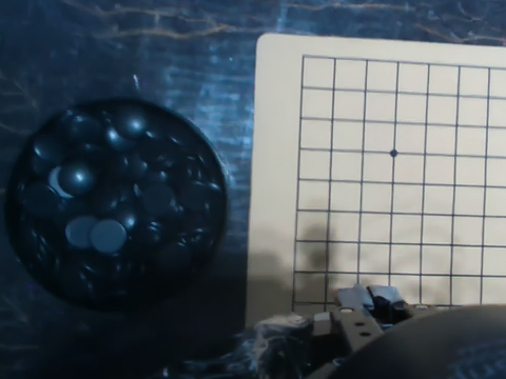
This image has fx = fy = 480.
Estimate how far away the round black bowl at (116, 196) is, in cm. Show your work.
True size ~ 12.7 cm
Edge pixels: (5, 205), (227, 205)
Size in the image = 227 - 5 = 222 px
Distance = focal length * true size / size in the image = 480 * 12.7 / 222 = 27.5 cm
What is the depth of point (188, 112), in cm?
33.8
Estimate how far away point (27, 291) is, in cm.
32.6
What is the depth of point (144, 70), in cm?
33.4
